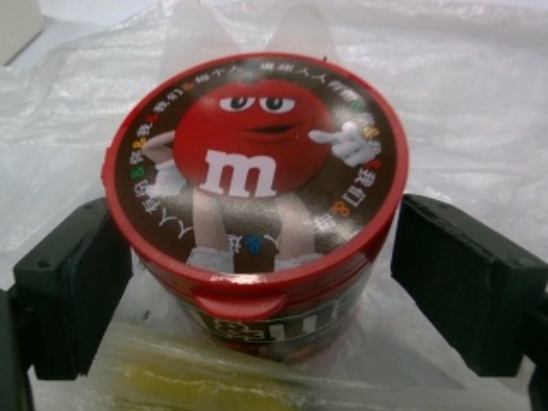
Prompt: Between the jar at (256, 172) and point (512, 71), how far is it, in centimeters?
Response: 18.9 cm

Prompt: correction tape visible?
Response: no

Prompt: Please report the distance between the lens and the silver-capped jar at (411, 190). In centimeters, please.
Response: can't see any silver-capped jar

